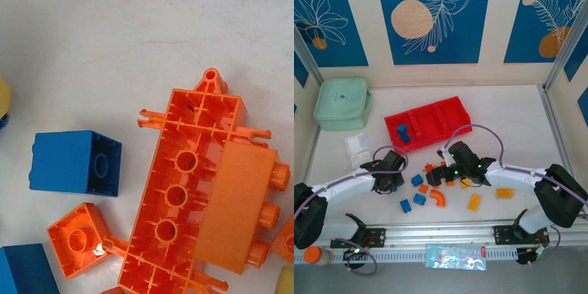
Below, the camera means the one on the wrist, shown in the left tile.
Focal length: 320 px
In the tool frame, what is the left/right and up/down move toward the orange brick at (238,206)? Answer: Right: 4.5 centimeters / up: 0.5 centimeters
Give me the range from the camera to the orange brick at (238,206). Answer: 11.9 centimeters
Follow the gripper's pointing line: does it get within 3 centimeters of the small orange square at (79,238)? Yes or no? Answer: No
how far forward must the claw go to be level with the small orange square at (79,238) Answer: 7.4 centimeters
